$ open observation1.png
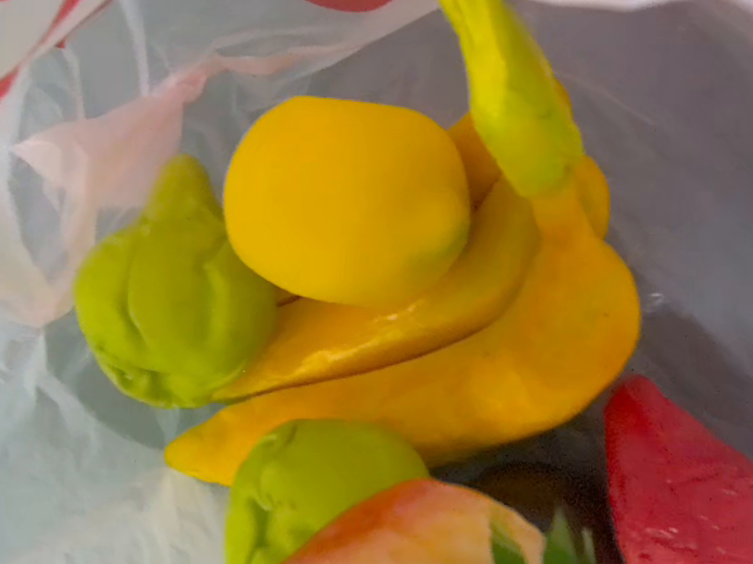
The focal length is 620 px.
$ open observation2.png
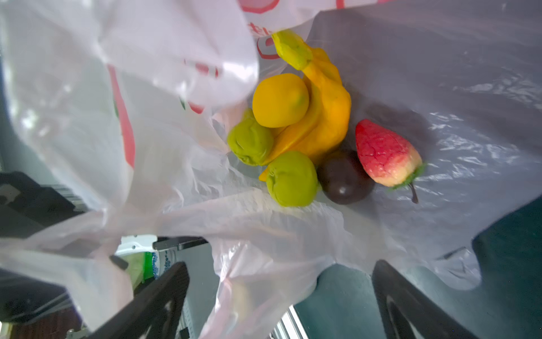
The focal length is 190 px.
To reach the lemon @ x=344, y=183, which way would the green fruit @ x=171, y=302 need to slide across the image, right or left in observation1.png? Right
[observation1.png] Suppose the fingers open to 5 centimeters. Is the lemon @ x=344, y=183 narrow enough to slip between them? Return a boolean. False
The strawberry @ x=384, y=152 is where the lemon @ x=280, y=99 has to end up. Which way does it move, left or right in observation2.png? Right
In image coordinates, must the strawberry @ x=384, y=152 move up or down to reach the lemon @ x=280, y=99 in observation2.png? Up
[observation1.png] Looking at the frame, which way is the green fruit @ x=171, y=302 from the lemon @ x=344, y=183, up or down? Down
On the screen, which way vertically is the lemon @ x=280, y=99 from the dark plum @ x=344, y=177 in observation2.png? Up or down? Up
